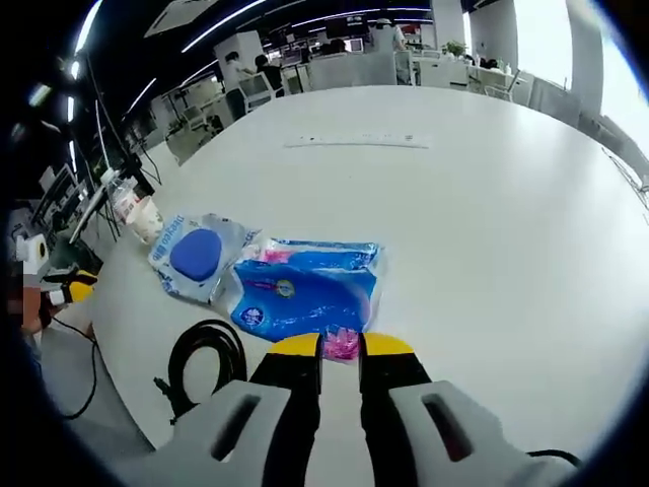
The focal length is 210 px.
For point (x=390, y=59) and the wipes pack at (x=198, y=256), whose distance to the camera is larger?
point (x=390, y=59)

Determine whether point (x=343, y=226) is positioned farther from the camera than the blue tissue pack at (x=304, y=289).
yes

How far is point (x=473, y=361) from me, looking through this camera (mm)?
The camera is 124 mm from point (x=473, y=361).

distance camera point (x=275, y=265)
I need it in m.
About 0.183 m.

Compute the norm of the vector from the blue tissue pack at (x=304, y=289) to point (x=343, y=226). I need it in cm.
9.2 cm or so.

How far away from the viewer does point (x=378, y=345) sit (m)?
Looks like 0.090 m.

